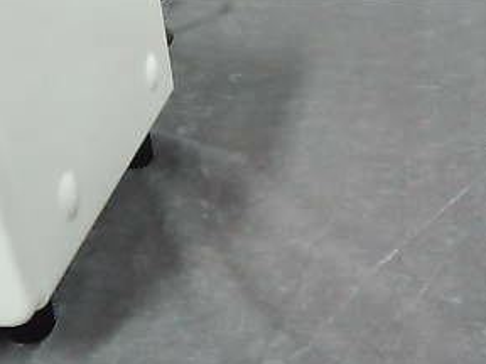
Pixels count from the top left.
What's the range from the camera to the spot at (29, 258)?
27.4 centimeters.

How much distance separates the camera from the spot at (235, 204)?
38.8 centimeters from the camera.

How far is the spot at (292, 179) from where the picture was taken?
Approximately 40.6 centimeters.

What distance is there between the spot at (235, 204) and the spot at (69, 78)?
The distance is about 11.6 centimeters.

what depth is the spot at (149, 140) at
Roughly 44.3 centimeters from the viewpoint.

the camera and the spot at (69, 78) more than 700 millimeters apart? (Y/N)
N

